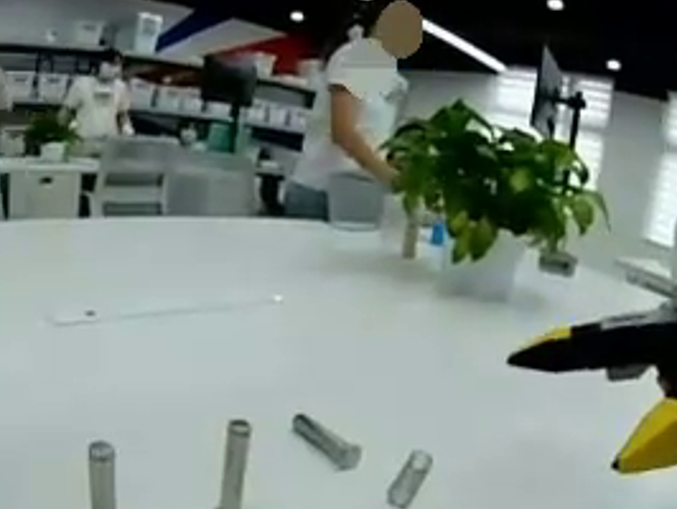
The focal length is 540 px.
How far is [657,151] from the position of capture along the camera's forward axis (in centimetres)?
450.4

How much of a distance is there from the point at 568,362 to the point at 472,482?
10.4 cm

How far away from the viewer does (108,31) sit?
16.157 feet

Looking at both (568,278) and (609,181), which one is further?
(609,181)

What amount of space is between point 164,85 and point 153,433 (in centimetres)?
525.6

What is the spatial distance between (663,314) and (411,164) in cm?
66.0

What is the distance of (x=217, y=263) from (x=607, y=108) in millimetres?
5234

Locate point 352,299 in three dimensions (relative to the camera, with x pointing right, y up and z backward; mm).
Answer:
(19, -62, -753)

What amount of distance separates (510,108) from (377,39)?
14.183 feet

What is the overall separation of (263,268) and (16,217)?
7.553ft

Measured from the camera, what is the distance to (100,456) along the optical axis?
0.194 m

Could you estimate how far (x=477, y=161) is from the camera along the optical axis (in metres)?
0.854

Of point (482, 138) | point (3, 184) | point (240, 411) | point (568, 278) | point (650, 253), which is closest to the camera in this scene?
point (240, 411)

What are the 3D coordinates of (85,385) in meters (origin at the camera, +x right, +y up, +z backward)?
(-0.191, -0.094, -0.366)

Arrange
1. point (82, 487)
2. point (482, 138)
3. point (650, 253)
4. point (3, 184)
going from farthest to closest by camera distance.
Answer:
point (650, 253) > point (3, 184) > point (482, 138) > point (82, 487)

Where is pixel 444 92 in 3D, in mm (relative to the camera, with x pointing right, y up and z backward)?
(1233, 1916, -6041)

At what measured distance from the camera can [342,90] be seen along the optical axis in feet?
5.421

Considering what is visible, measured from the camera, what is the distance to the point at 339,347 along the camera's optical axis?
1.802ft

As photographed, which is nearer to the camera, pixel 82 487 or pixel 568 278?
pixel 82 487

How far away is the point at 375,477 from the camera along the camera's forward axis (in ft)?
1.050

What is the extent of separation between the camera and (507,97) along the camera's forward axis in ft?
18.181

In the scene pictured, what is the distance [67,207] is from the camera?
2645mm

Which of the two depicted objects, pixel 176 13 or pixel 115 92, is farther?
pixel 176 13
